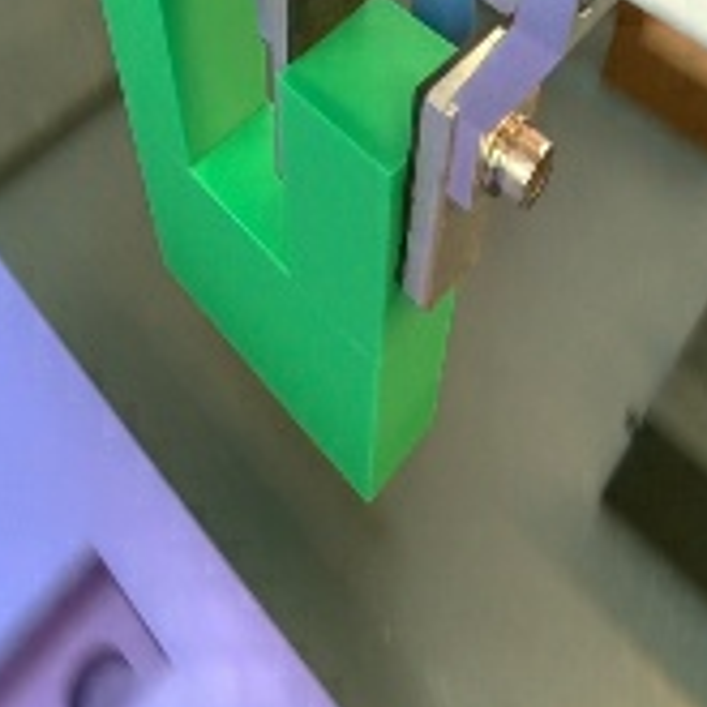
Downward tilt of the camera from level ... 55°
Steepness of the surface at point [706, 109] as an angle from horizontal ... 89°
